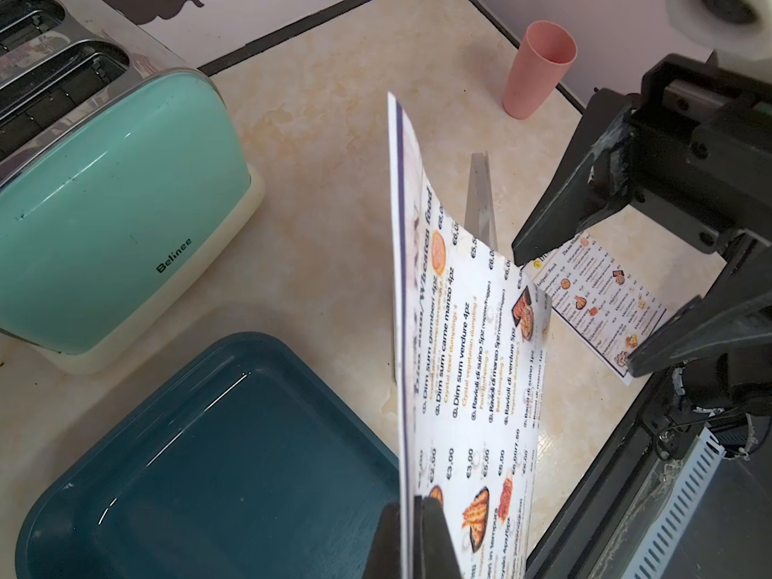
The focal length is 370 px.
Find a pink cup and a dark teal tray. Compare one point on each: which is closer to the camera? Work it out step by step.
Pink cup: at (545, 56), depth ≈ 55.6 cm
Dark teal tray: at (193, 546), depth ≈ 35.2 cm
Compare the depths: 35.2 < 55.6
Answer: dark teal tray
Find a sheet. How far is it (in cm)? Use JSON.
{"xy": [472, 312], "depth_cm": 14.5}
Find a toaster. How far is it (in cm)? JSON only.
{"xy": [109, 191], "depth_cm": 27.8}
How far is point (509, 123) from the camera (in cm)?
59.8
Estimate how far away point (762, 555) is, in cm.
47.0
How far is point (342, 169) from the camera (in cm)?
51.2
